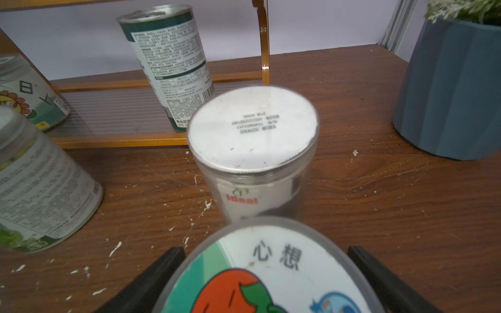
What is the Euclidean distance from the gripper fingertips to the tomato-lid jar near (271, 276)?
29 mm
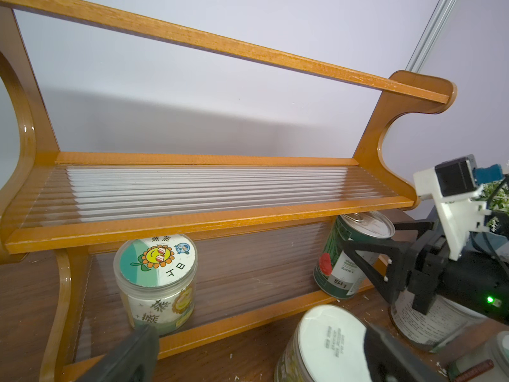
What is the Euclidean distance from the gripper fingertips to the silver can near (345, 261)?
237 mm
